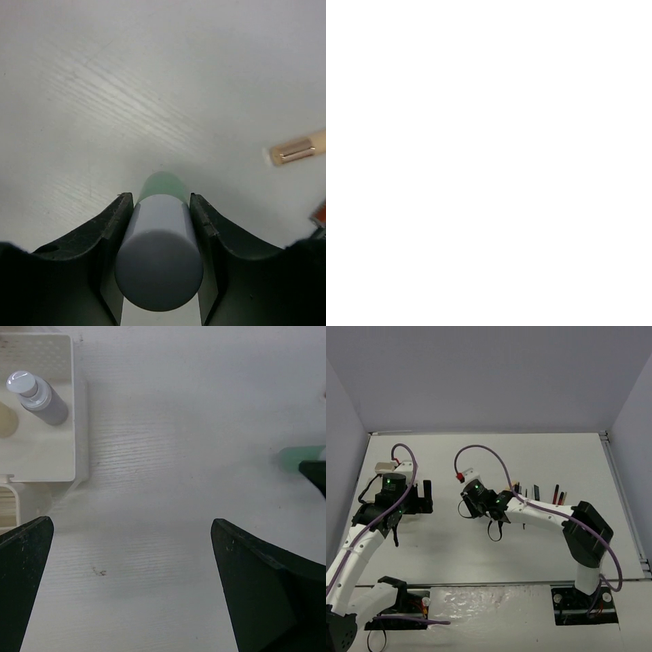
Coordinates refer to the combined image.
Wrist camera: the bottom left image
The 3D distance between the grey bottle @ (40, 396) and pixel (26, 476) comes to 5 inches.
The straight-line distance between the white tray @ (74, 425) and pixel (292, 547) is 12 inches.
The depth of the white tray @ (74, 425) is 8 inches.
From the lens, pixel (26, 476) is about 12 inches away.
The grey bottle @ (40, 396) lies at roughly 8 inches from the camera.
